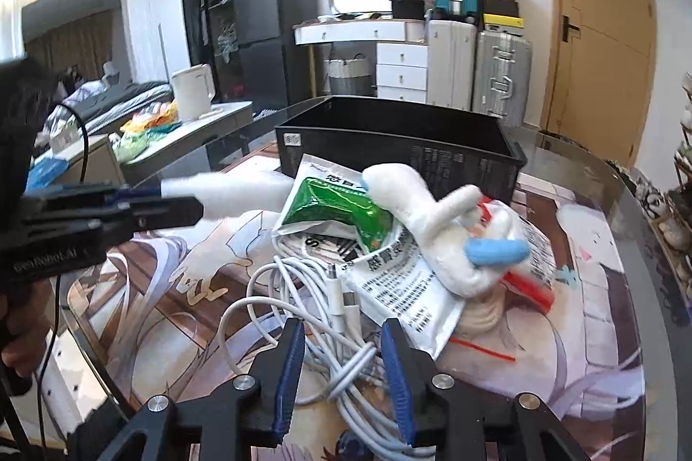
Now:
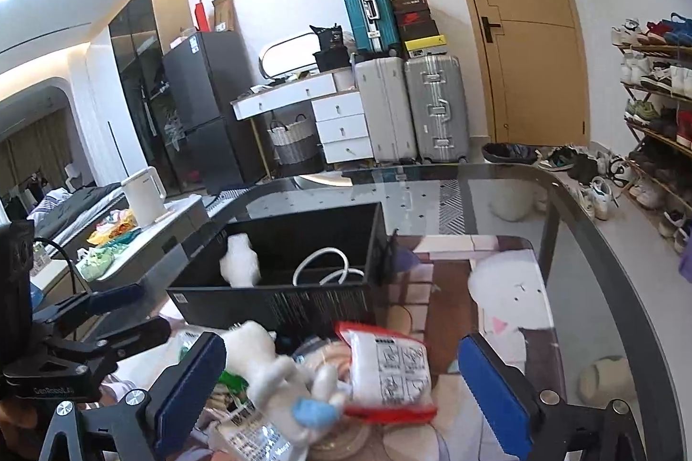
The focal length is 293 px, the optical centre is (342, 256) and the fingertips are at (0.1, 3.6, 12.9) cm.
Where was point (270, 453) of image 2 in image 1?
[415, 305]
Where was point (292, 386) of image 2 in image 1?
[462, 227]
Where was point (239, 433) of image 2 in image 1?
[374, 279]
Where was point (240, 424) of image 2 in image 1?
[376, 269]
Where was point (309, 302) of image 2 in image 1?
[459, 166]
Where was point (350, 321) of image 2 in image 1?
[488, 196]
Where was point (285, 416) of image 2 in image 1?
[456, 254]
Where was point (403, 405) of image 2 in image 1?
[542, 281]
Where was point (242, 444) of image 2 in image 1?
[379, 292]
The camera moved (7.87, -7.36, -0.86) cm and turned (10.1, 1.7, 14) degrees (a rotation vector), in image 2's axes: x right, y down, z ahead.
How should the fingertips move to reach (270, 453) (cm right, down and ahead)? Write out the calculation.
Same point in image 1: (415, 305)
Lens distortion: too large to triangulate
Depth ≈ 13.4 cm
Right of the camera ≈ -4.1 cm
Down from the camera ≈ 11.1 cm
Offset = (right, down, depth) - fingertips = (-4.1, 11.1, 13.4) - (0.1, 3.6, 12.9) = (-4.2, 7.5, 0.5) cm
Between the fingers? no
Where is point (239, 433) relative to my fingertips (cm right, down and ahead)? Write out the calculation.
Same point in image 1: (374, 279)
Lens distortion: too large to triangulate
Depth ≈ 14.5 cm
Right of the camera ≈ -6.2 cm
Down from the camera ≈ 10.7 cm
Offset = (right, down, depth) - fingertips = (-6.2, 10.7, 14.5) - (0.1, 3.6, 12.9) = (-6.3, 7.1, 1.6) cm
Between the fingers? no
